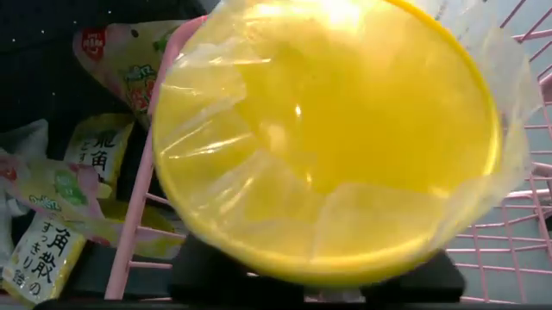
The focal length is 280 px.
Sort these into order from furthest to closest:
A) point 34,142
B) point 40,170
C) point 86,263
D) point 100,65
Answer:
point 34,142, point 86,263, point 100,65, point 40,170

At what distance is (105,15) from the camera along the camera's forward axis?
279 mm

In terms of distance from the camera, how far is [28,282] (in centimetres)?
40.0

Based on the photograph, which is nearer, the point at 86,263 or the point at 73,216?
the point at 73,216

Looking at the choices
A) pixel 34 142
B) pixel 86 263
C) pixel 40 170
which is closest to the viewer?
pixel 40 170

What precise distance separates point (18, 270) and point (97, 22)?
375mm

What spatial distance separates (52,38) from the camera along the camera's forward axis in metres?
0.320

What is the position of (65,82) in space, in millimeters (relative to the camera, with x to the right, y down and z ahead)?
(-307, -110, 413)

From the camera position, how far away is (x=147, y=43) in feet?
0.874

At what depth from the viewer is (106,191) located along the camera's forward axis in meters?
0.418

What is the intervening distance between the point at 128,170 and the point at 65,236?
0.404 feet

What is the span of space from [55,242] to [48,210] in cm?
18.0

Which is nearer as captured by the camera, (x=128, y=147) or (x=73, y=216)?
(x=73, y=216)

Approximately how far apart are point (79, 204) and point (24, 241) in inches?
12.03

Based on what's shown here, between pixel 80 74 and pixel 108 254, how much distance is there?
0.846 ft

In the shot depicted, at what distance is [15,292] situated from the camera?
1.327 ft

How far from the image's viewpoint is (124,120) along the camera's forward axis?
1.552 ft

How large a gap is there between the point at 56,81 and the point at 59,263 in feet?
0.844

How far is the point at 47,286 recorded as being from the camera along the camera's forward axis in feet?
1.271

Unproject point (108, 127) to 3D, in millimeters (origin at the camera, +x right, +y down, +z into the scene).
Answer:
(-279, -51, 474)

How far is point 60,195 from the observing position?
0.788ft

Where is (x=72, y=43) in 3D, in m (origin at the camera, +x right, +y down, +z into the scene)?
(-0.237, -0.133, 0.330)

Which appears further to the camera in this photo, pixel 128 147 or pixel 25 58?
pixel 128 147
